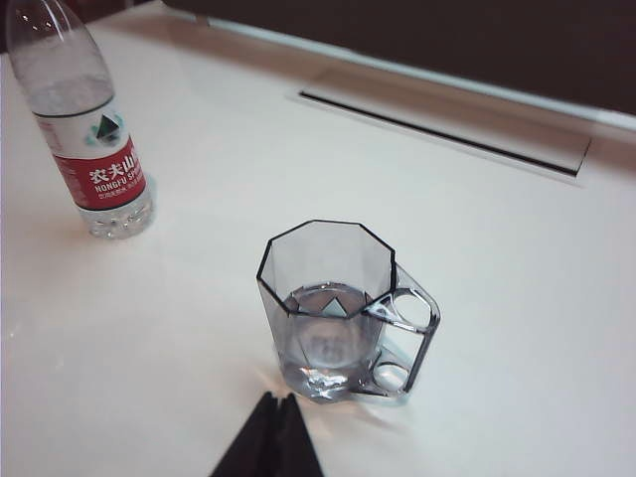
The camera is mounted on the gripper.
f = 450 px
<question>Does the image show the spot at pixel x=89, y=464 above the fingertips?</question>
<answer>no</answer>
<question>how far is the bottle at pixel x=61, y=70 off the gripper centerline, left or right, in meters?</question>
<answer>left: 0.181 meters</answer>
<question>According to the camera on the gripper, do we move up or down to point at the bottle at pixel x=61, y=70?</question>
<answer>up</answer>
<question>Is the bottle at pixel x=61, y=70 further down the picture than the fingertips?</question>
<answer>no</answer>
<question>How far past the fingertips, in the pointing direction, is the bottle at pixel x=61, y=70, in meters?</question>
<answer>about 0.267 meters</answer>
